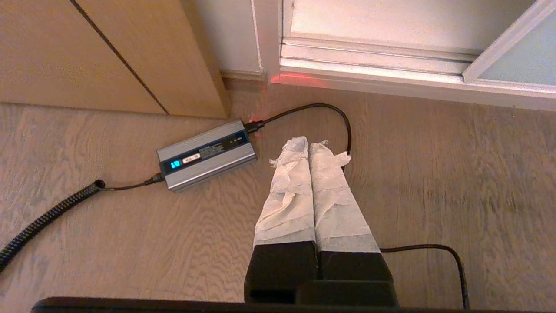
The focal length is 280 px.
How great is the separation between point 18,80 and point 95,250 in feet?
1.43

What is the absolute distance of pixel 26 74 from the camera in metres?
0.63

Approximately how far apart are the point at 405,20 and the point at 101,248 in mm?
1006

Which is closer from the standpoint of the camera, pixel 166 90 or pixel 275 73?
pixel 166 90

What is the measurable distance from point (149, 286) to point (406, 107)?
0.82 meters

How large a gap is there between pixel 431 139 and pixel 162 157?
2.340 ft

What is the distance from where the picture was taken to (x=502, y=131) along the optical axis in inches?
30.86

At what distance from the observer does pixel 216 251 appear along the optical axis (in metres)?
0.70

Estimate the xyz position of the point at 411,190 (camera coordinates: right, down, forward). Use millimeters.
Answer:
(347, 78, 734)

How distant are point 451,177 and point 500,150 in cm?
16.9

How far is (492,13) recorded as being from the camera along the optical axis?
2.607 ft

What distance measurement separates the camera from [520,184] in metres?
0.74

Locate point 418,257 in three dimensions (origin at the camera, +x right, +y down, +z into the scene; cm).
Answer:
(34.3, 23.6, 68.3)

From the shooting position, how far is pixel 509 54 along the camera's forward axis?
0.65 m

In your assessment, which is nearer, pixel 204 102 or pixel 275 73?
pixel 204 102

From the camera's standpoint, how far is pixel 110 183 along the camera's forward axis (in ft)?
2.43

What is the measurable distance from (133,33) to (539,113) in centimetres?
104.2

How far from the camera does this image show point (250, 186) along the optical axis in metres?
0.74

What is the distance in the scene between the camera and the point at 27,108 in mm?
799

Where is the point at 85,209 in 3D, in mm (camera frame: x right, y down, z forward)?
(-491, 127, 726)

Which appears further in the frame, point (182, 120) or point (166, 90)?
point (182, 120)
